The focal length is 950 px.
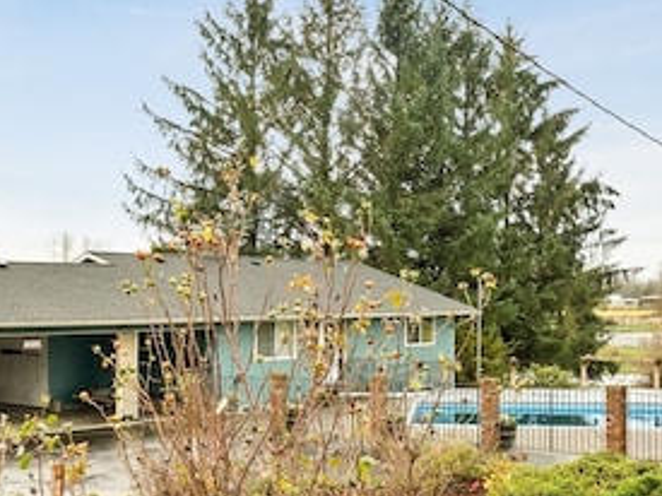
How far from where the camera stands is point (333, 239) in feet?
10.5

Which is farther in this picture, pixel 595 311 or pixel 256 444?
pixel 595 311

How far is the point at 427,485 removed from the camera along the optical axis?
878cm

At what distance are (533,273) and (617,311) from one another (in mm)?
16181

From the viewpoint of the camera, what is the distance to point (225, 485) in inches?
116

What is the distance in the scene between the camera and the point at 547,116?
98.9 ft

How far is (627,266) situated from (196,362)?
2892cm

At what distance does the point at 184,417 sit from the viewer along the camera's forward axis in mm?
3012

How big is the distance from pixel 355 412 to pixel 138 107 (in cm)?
2862

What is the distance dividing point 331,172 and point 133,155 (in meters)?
6.55

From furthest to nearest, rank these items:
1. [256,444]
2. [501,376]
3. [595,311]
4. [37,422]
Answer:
[595,311] → [501,376] → [37,422] → [256,444]

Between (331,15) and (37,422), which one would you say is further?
(331,15)

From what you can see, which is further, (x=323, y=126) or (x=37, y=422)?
(x=323, y=126)

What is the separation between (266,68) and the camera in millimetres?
31066

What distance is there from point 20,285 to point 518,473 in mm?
12867

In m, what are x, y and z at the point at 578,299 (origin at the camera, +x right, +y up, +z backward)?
(7.41, -1.58, -29.00)

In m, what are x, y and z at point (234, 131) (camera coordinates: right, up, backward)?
(-3.07, 3.67, -30.35)

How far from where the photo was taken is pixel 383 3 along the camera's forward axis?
106 ft

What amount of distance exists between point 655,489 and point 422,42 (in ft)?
77.4

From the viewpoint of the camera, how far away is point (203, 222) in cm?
313

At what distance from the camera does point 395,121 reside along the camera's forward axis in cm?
2886

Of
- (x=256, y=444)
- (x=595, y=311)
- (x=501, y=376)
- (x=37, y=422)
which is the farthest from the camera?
(x=595, y=311)

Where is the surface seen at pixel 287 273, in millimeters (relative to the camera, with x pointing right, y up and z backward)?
(-1141, -667, -24728)
